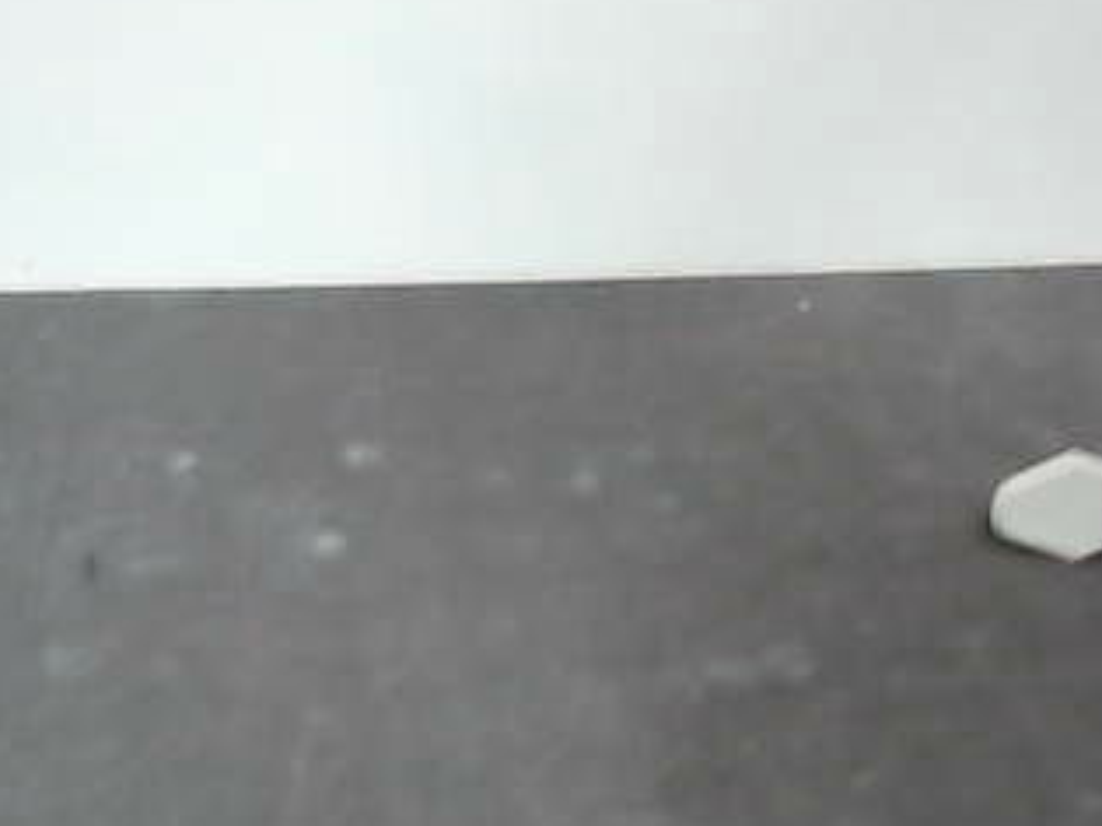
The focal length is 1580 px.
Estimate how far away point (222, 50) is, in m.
0.670
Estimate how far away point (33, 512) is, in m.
0.516
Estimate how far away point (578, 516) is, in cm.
51.7
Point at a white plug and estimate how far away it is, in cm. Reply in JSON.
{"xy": [1061, 505], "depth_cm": 49.4}
